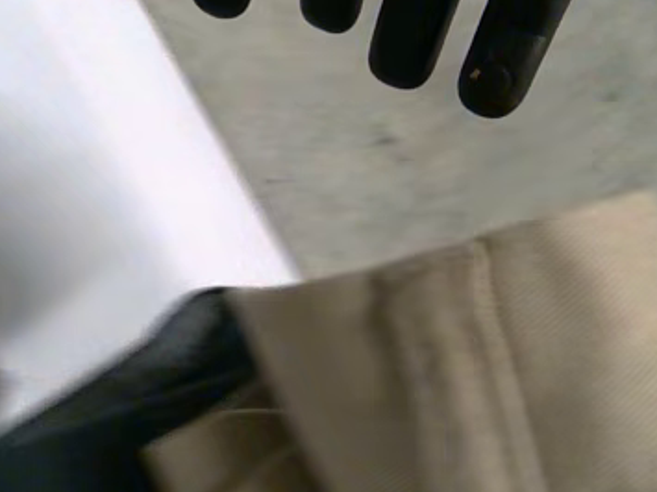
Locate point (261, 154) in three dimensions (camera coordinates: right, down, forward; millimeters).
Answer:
(-50, -68, 536)

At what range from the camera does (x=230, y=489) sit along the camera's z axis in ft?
0.475

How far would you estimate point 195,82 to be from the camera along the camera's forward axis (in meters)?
0.526

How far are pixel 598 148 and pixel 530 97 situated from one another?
0.057m

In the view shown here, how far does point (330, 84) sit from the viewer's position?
51.5 centimetres

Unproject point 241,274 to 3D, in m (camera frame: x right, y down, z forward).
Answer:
(-0.054, 0.017, 0.449)

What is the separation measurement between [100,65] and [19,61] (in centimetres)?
8.5

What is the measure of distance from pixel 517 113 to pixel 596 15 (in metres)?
0.078

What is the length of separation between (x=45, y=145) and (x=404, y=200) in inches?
11.49

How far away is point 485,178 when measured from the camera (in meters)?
0.522

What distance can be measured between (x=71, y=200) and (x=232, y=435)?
0.184 metres

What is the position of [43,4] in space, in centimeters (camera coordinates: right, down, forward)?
(-14.9, -12.7, 35.8)

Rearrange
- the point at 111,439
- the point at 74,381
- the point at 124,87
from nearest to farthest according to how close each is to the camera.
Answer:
the point at 111,439 < the point at 74,381 < the point at 124,87

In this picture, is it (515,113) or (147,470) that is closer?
(147,470)

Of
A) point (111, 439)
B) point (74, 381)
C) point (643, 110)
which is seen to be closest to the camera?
point (111, 439)

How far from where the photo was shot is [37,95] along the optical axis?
311 millimetres

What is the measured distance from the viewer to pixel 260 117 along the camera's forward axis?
52.8 centimetres

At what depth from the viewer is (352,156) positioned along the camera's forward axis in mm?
528

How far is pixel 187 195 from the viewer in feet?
1.400

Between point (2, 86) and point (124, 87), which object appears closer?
point (2, 86)

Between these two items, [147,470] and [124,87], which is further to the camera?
[124,87]

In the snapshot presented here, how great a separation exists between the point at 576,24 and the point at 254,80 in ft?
0.714

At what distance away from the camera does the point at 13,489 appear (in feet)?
0.533
